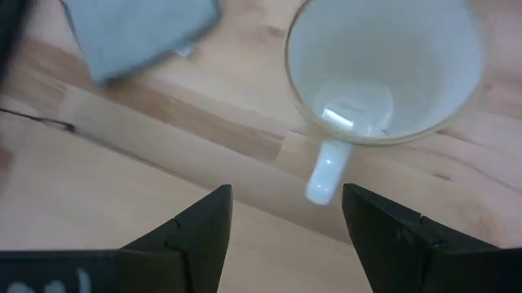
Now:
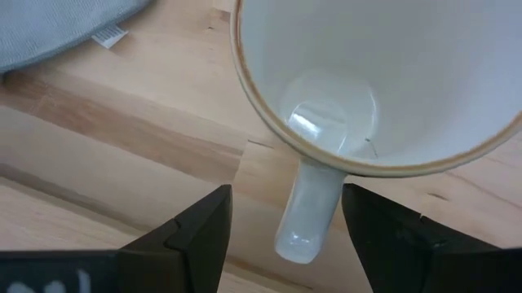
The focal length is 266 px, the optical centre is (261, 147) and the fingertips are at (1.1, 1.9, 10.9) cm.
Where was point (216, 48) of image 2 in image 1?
[265, 58]
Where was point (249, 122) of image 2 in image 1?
[289, 115]
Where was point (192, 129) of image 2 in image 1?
[245, 119]
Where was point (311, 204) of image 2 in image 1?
[329, 164]
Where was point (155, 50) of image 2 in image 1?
[218, 60]
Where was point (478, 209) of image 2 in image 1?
[477, 188]
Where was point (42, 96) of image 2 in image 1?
[136, 94]
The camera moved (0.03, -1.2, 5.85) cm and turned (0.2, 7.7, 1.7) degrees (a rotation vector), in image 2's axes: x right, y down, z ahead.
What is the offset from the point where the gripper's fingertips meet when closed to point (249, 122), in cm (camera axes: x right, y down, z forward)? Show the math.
In image 1: (289, 115)
Lens distortion: small
Corrected for the turn = (289, 115) rotated by (-0.2, -7.7, -1.7) degrees = (252, 116)
Parallax in y = 116 − 122 = -6 px, too small to triangulate
Estimated depth ≈ 19.9 cm
Right of the camera = (x − centre x) × depth ÷ focal length = (249 − 261) × 19.9 ÷ 266 = -0.9 cm
Down from the camera = (y − centre y) × depth ÷ focal length = (122 − 147) × 19.9 ÷ 266 = -1.9 cm
From the fingertips = (right, down, depth) − fingertips = (-0.9, -1.9, 19.9) − (1.1, 1.9, 10.9) = (-2.0, -3.8, 9.0) cm
Is that point where the fingertips would close? no
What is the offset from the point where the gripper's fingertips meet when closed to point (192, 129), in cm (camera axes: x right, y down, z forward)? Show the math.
In image 1: (245, 119)
Lens distortion: small
Corrected for the turn = (245, 119) rotated by (-0.2, -7.7, -1.7) degrees = (208, 120)
Parallax in x = 208 − 192 = 16 px
Pixels from centre = 208 − 261 = -53 px
Depth = (focal length × move right − pixels from centre × move ahead) ÷ parallax = (266 × 0.03 − (-53) × 5.85) ÷ 16 = (7.98 − (-310.05)) ÷ 16 = 318.03 ÷ 16 = 19.9 cm
Right of the camera = (x − centre x) × depth ÷ focal length = (192 − 261) × 19.9 ÷ 266 = -5.2 cm
Down from the camera = (y − centre y) × depth ÷ focal length = (129 − 147) × 19.9 ÷ 266 = -1.3 cm
From the fingertips = (right, down, depth) − fingertips = (-5.2, -1.3, 19.9) − (1.1, 1.9, 10.9) = (-6.3, -3.2, 9.0) cm
Is that point where the fingertips would close? no
